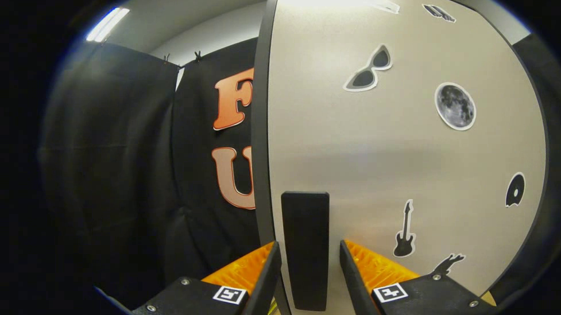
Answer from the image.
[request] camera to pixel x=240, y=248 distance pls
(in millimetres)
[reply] 728 millimeters.
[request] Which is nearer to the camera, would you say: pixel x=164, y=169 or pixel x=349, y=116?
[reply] Pixel x=349, y=116.
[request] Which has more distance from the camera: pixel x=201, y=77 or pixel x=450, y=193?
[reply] Pixel x=201, y=77.
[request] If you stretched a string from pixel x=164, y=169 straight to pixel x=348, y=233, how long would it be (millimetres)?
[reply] 942 millimeters.
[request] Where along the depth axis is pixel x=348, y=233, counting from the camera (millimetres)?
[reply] 128 millimeters.
